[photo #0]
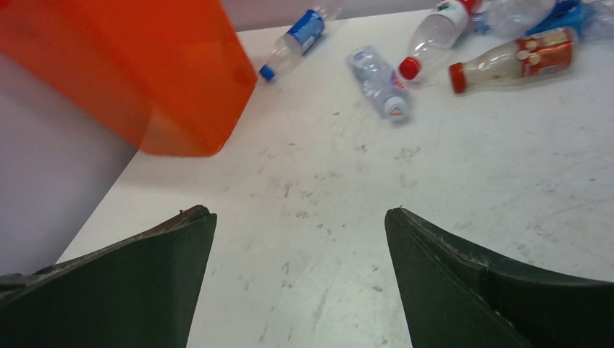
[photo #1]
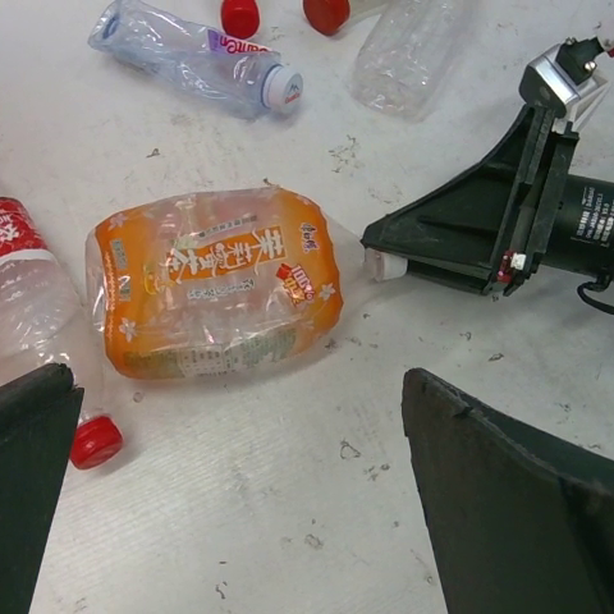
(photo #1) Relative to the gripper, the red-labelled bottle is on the left.
